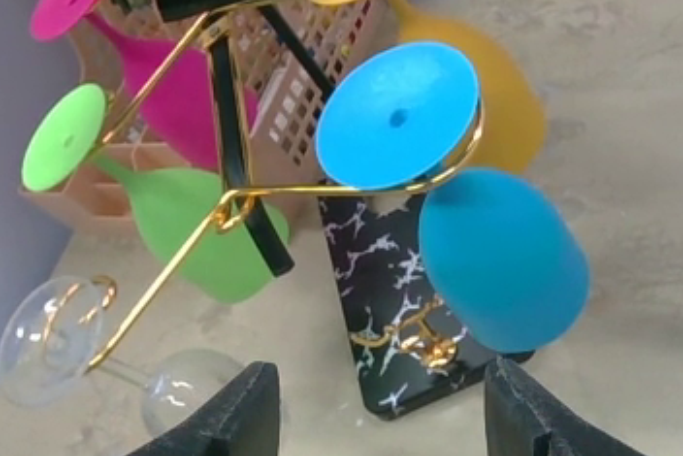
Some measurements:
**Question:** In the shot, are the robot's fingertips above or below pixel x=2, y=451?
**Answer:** above

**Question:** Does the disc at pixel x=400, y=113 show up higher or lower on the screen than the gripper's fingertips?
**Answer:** higher

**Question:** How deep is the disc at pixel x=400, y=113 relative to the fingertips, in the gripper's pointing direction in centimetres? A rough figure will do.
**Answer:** roughly 18 cm

